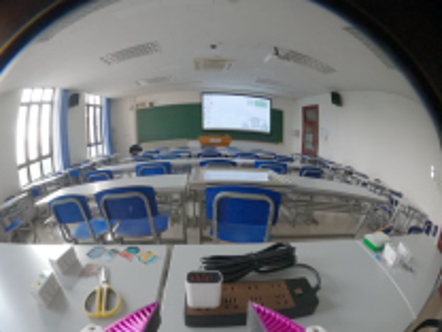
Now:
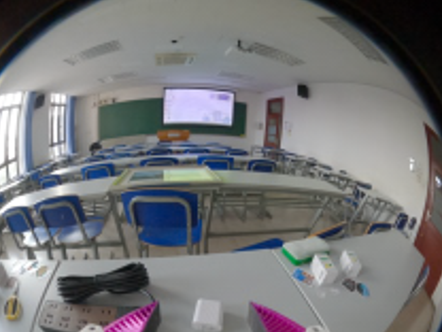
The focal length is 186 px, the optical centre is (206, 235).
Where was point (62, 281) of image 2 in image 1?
[212, 260]
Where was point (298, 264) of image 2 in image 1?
[376, 251]
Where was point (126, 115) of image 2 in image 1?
[165, 120]
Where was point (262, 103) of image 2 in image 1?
[298, 110]
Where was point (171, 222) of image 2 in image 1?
[252, 219]
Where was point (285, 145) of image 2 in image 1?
[323, 153]
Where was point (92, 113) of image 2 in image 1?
[129, 116]
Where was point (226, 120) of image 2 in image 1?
[264, 126]
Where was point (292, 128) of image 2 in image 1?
[328, 136]
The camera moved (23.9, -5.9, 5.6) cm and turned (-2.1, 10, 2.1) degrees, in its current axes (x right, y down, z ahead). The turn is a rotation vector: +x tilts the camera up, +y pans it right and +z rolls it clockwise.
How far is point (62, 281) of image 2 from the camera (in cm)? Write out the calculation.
In image 1: (212, 260)
Lens distortion: too large to triangulate
Depth by eye ≈ 27.6 cm
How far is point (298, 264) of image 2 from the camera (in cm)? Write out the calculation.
In image 1: (376, 251)
Lens distortion: too large to triangulate
Depth by eye ≈ 44.3 cm
